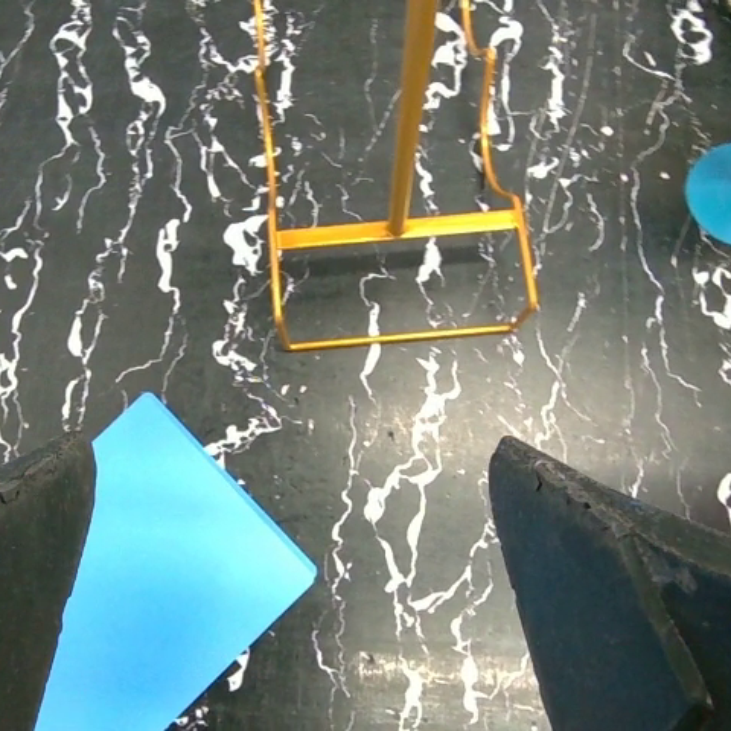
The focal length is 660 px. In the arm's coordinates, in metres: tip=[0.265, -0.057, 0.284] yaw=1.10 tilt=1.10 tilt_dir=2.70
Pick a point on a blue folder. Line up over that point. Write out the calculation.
Blue folder: pixel (192, 570)
Spot straight below the gripper: (319, 497)
Offset right in the image: about -0.077 m
Offset up in the image: about -0.045 m
Image right, in the arm's axes = (cos(yaw), sin(yaw)) = (cos(1.10), sin(1.10)) = (0.454, 0.891)
Image up, in the arm's axes = (-sin(yaw), cos(yaw)) = (-0.891, 0.454)
Move = offset right * image right + offset up * image up = -0.077 * (0.454, 0.891) + (-0.045) * (-0.891, 0.454) = (0.005, -0.089) m
Goal = tip + move = (0.265, -0.057) + (0.005, -0.089) = (0.270, -0.146) m
Distance to move = sqrt(0.005^2 + (-0.089)^2) = 0.089 m
Lined up before the move (within 0.02 m)? 0.089 >= 0.02, so no
